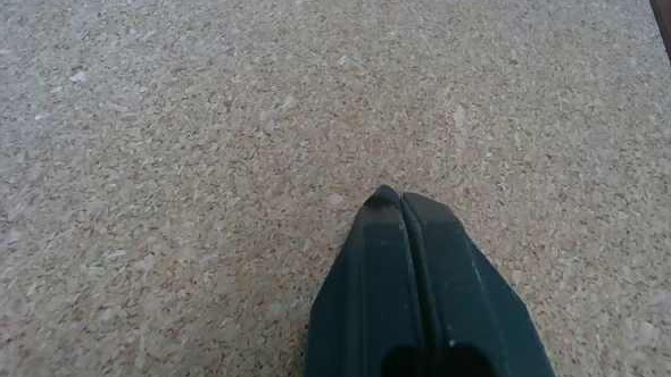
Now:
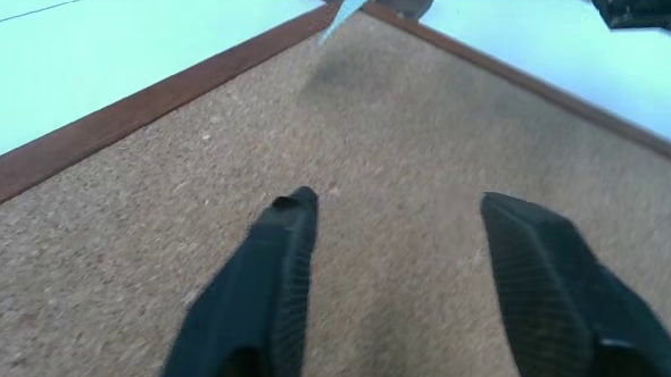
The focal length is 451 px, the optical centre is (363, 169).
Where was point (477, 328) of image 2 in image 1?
[284, 189]
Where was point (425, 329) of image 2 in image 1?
[209, 212]
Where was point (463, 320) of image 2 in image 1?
[265, 185]
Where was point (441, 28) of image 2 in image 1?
out of view
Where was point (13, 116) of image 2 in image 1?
out of view
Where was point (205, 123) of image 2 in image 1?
out of view
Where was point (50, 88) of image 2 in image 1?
out of view
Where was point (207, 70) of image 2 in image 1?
out of view
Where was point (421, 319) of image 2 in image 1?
[202, 201]
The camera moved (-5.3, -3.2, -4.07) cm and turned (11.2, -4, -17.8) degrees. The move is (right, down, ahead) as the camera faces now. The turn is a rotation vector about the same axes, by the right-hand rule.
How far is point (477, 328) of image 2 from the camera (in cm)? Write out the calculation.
Same point in image 1: (284, 189)
Lens distortion: small
Without the rotation = (284, 189) rotated by (-11.2, 4, 17.8) degrees = (298, 256)
Shift in x = 298 - 477 = -179 px
Pixels from centre = 298 - 363 = -65 px
Depth = (focal length · move right - pixels from centre · move ahead) / shift = (451 · (-5.3) - (-65) · (-4.07)) / (-179) = (-2390.3 - 264.55) / (-179) = -2654.85 / (-179) = 14.8 cm
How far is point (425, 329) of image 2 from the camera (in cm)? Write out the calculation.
Same point in image 1: (209, 212)
Lens distortion: small
Without the rotation = (209, 212) rotated by (-11.2, 4, 17.8) degrees = (220, 255)
Shift in x = 220 - 425 = -205 px
Pixels from centre = 220 - 363 = -143 px
Depth = (focal length · move right - pixels from centre · move ahead) / shift = (451 · (-5.3) - (-143) · (-4.07)) / (-205) = (-2390.3 - 582.01) / (-205) = -2972.31 / (-205) = 14.5 cm
